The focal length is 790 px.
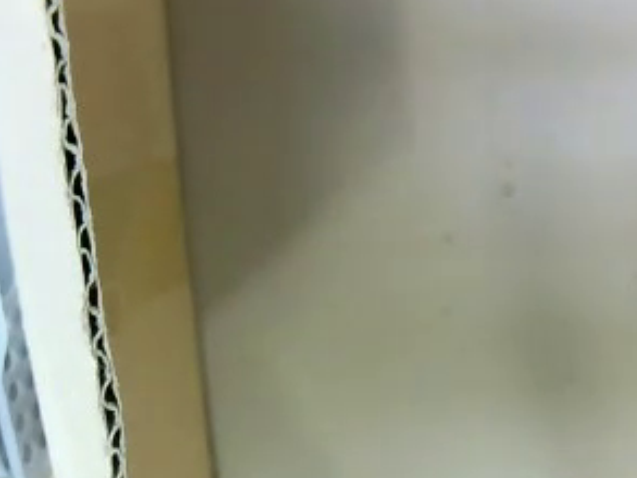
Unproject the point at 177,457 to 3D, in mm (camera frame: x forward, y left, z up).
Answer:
(285, 53, -82)

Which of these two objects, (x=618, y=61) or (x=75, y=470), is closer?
(x=75, y=470)

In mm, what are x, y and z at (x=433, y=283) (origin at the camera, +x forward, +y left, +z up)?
(274, -40, -15)

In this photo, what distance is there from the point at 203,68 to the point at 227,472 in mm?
162

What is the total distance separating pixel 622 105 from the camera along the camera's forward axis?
24.4cm

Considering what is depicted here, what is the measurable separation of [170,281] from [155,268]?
12 mm

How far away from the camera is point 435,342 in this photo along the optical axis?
10.94 inches

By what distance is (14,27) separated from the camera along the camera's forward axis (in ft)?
0.38

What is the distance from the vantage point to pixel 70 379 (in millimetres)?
125

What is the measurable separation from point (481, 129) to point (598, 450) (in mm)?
122

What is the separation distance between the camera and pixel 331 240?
0.928 feet

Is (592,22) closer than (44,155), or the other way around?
(44,155)

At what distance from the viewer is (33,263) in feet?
0.41

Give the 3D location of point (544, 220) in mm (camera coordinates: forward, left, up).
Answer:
(259, -76, 7)

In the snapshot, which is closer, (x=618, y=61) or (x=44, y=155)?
(x=44, y=155)

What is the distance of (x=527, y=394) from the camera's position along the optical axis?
10.66 inches

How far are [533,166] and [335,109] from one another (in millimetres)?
71

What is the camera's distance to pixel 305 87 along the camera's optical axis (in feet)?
0.91

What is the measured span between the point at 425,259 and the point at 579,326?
0.06 metres

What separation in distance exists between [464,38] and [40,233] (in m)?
0.18

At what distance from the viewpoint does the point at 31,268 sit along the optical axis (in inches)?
4.89
